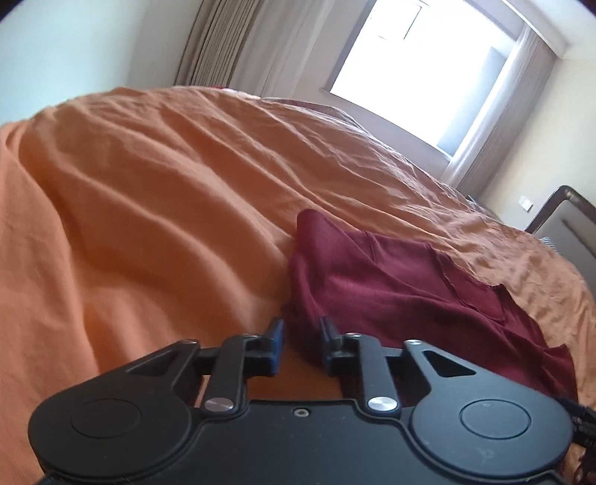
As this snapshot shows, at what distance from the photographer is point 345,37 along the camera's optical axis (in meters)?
1.851

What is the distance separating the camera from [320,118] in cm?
49.3

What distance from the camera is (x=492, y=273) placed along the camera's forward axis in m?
0.444

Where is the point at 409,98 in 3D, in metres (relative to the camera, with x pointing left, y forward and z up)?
(-1.095, 2.373, 1.620)

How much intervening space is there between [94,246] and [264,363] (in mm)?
151

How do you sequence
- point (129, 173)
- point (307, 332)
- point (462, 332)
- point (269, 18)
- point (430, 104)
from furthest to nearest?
point (430, 104)
point (269, 18)
point (462, 332)
point (129, 173)
point (307, 332)

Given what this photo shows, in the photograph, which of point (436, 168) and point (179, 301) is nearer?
point (179, 301)

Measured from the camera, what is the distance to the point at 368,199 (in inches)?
15.97

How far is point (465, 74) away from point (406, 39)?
2.521 feet

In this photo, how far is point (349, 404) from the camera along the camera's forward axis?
0.061 meters

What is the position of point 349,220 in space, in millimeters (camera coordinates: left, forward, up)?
(-62, 359, 48)

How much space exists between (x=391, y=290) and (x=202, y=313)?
0.158m

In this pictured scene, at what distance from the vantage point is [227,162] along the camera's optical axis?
293 millimetres

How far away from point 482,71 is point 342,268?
3.355 m

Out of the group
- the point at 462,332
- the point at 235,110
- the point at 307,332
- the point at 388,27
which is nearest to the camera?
the point at 307,332

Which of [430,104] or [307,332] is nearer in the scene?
[307,332]

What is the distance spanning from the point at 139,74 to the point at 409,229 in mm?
2220

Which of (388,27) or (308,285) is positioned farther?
(388,27)

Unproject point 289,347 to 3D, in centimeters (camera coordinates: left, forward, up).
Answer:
(0.8, 16.9, -5.6)

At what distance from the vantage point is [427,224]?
434 mm

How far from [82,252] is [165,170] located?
0.102m

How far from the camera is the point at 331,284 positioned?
0.687 feet

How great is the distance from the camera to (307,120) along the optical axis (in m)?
0.469
